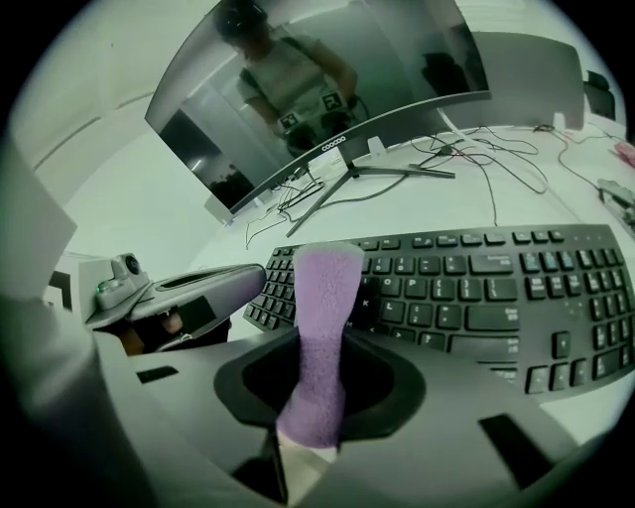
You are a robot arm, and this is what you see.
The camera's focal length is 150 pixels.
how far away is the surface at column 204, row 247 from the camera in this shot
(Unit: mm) about 1166 mm
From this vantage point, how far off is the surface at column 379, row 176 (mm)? about 287 mm
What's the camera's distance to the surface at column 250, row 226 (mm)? about 601 mm
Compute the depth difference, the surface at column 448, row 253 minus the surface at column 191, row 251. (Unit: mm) about -1071 mm
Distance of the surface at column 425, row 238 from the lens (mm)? about 111 mm
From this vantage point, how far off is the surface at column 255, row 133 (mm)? about 218 mm
